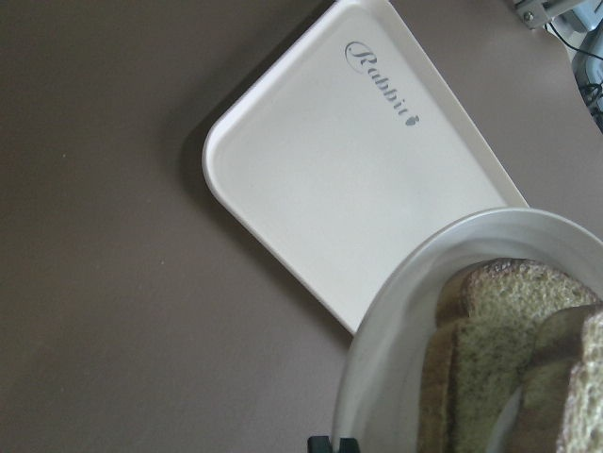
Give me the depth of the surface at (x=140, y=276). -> About 251 mm
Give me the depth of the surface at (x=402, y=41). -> About 375 mm
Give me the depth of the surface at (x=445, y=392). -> About 161 mm
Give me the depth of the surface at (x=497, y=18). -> About 454 mm
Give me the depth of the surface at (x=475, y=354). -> About 166 mm
